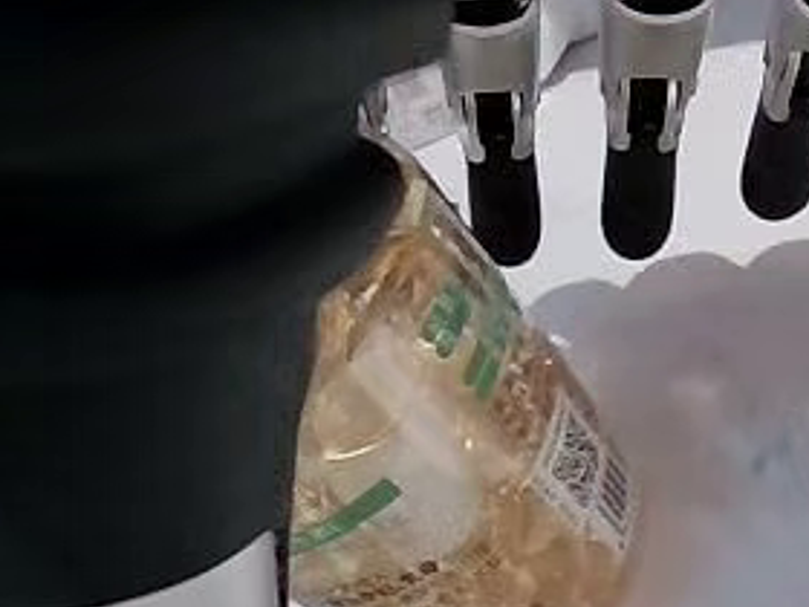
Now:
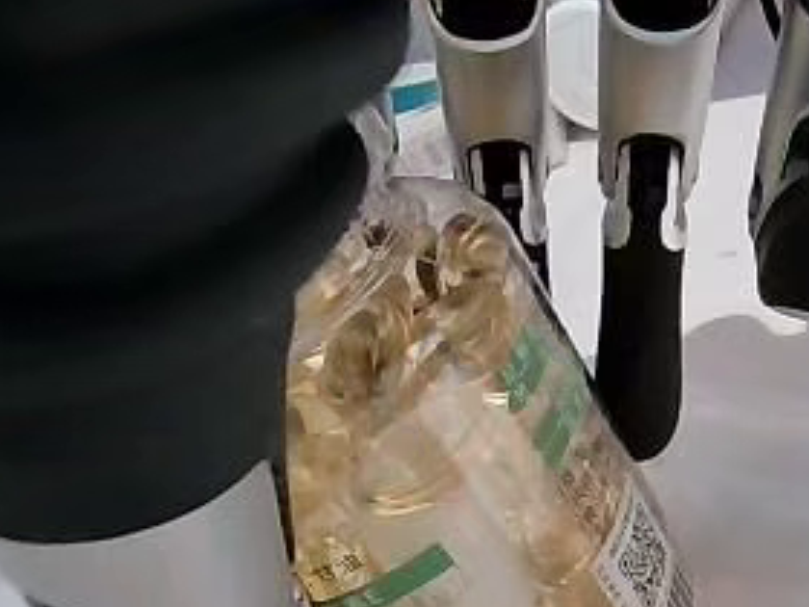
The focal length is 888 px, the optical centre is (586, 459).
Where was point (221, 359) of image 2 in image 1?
on the gripper
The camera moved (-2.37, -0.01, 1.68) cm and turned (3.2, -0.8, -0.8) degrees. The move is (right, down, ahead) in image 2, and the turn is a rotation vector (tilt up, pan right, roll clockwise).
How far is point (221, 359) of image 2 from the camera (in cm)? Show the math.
Same point in image 1: it moves with the camera, so can't triangulate
Depth ≈ 5.4 cm
